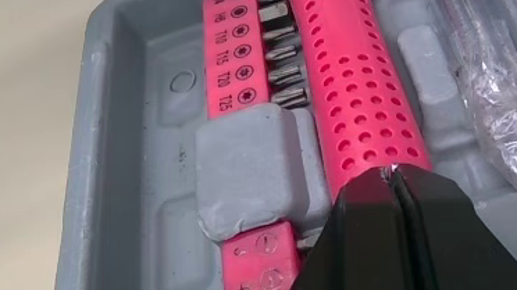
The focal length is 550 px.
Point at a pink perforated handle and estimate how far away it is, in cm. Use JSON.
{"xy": [367, 125], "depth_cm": 11.5}
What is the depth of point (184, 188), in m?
0.133
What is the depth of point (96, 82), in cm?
14.1
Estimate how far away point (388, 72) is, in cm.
12.4
